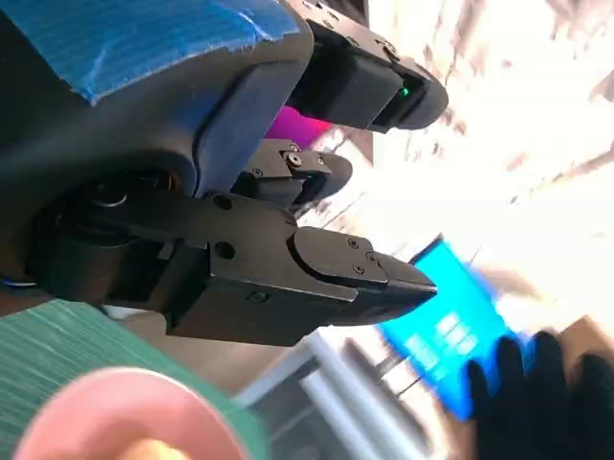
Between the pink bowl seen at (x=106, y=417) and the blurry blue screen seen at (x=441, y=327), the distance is 35.8 in.
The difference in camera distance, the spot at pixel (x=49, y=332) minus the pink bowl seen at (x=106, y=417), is 3.8 in.
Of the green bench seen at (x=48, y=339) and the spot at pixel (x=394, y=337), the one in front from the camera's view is the green bench seen at (x=48, y=339).
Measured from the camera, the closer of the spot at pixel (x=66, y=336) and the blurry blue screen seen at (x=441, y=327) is the spot at pixel (x=66, y=336).
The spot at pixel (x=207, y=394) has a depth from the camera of 19.7 in.
